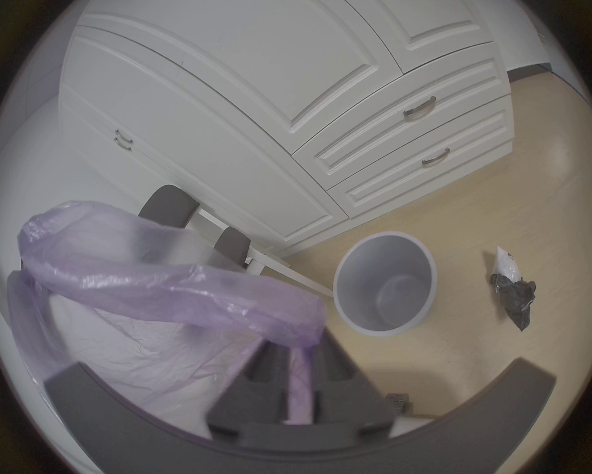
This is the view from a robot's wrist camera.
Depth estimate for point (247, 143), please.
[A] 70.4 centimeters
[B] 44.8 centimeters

[B] 44.8 centimeters

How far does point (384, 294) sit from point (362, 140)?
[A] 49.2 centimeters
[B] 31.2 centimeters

[A] 49.2 centimeters

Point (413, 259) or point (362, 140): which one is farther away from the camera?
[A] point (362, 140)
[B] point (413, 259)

[A] point (362, 140)

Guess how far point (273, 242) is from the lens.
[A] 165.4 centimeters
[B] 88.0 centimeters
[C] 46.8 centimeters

[B] 88.0 centimeters

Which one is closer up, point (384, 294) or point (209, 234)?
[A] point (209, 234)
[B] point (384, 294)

[B] point (384, 294)

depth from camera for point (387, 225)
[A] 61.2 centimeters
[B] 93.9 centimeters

[A] 61.2 centimeters

